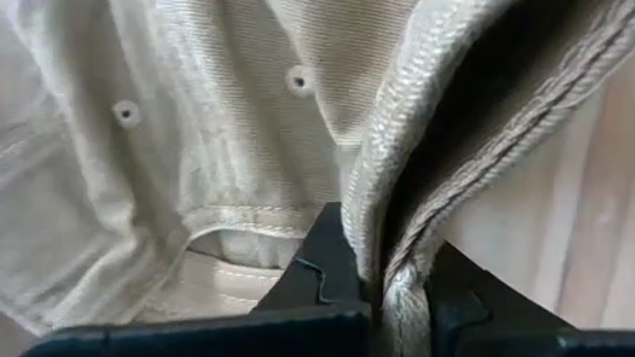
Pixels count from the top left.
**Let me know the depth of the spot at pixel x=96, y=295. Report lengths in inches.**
6.9

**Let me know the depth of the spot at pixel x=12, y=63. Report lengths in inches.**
6.5

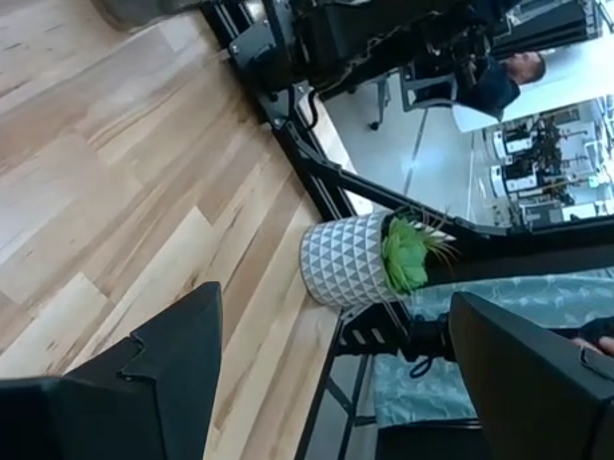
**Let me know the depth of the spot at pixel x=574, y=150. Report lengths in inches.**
193.8

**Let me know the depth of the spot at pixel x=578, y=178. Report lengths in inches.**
192.0

